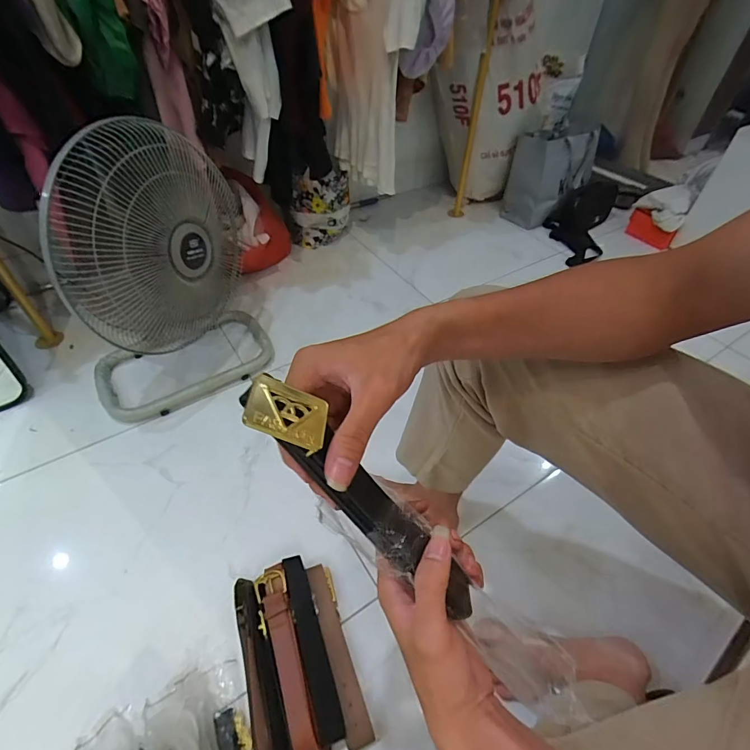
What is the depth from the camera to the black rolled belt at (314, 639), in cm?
63.4
